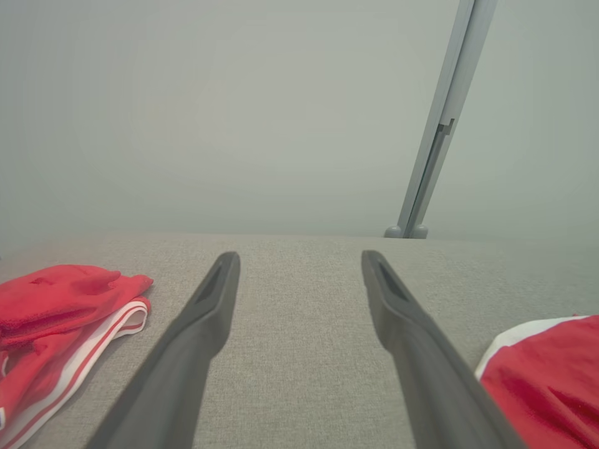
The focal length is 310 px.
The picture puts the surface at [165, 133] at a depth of 0.60 m.
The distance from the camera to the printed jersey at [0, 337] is 0.20 m.
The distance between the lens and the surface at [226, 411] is 0.21 m.
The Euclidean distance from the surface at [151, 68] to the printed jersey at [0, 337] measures 0.50 m.
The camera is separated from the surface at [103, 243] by 0.40 m.
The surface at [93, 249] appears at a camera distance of 0.38 m.
